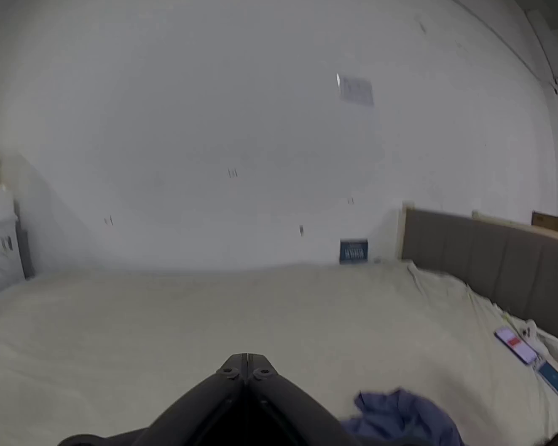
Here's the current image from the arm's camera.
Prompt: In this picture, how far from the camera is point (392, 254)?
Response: approximately 1.342 meters

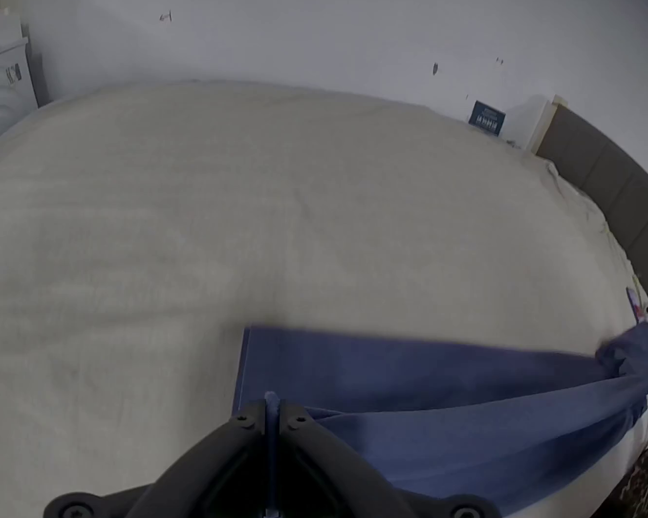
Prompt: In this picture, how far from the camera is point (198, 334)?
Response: approximately 0.188 meters

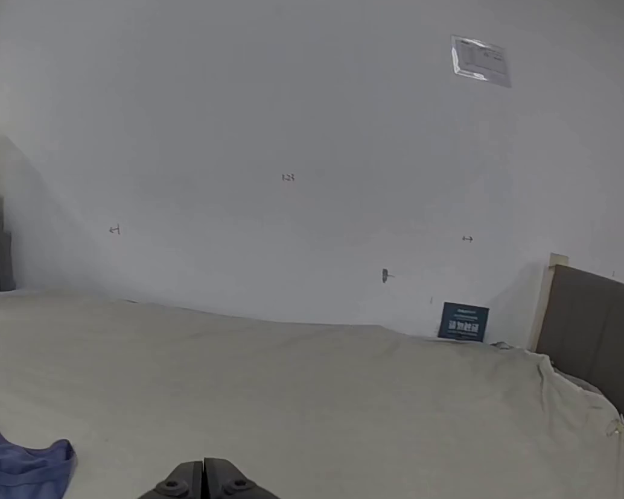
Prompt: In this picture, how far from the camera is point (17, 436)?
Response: approximately 0.306 meters

